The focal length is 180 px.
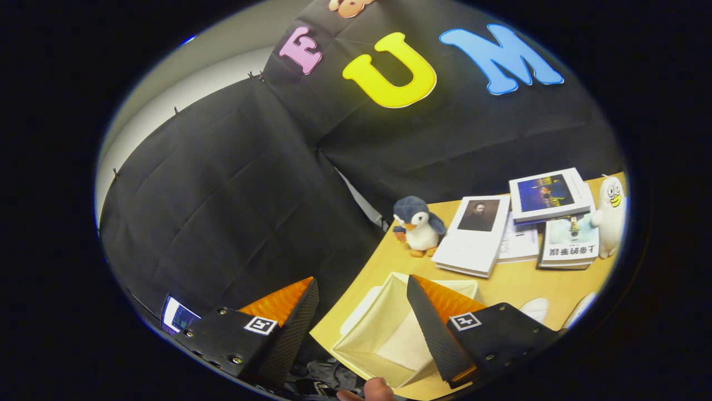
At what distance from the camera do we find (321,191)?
3.278 feet

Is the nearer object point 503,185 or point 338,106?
point 503,185

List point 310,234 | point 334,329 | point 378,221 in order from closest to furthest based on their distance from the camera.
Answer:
1. point 334,329
2. point 310,234
3. point 378,221

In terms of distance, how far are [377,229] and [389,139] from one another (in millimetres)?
682

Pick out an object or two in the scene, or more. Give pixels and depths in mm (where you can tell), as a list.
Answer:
- penguin plush (417, 224): 487 mm
- storage box (389, 334): 331 mm
- wooden table (517, 278)

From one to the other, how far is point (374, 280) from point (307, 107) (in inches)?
40.06

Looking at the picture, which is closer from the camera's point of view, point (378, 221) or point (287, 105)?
point (287, 105)

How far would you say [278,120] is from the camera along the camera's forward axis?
0.86 meters

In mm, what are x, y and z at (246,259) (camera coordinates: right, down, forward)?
(-556, 283, 716)

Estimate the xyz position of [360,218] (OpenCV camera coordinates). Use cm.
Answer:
(-0.9, 7.8, 113.3)

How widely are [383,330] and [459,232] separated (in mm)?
355

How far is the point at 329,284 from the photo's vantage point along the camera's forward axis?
3.080 ft

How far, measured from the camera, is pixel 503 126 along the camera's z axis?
394 millimetres

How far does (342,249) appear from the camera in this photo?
1.02 m

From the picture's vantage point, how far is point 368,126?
73.8 centimetres

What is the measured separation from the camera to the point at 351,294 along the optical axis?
2.017 feet

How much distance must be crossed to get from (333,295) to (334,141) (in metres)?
0.99

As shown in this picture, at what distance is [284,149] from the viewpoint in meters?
0.90
